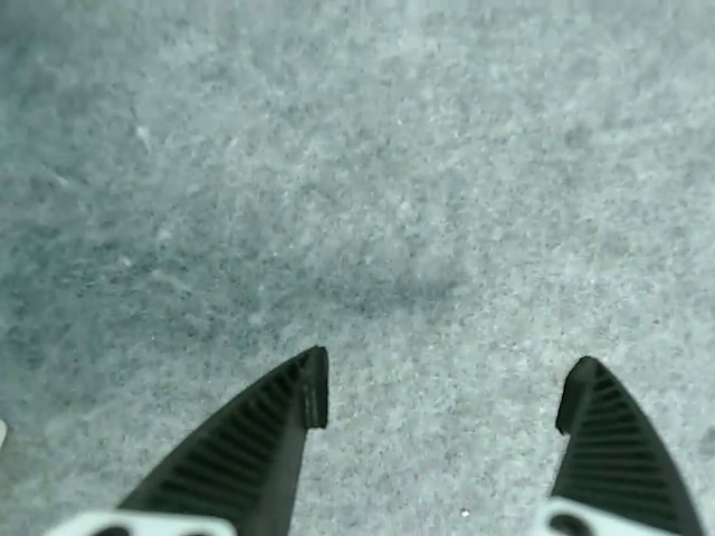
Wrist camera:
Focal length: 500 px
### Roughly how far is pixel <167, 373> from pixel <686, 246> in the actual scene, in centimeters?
They're about 16.5 cm apart.

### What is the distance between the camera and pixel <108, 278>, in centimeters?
About 14.9 cm from the camera.

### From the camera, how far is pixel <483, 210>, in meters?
Approximately 0.154 m.

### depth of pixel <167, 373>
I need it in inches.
I'd estimate 6.0 in.

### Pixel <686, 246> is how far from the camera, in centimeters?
About 15.8 cm from the camera.

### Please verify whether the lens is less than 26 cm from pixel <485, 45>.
Yes

